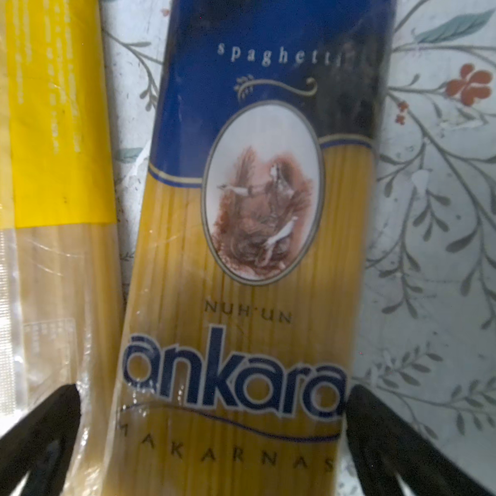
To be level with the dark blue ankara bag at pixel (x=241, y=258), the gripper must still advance 1.6 centimetres.
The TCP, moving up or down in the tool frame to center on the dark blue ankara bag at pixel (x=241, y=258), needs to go 4.3 centimetres up.
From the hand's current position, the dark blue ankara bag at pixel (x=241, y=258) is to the right.
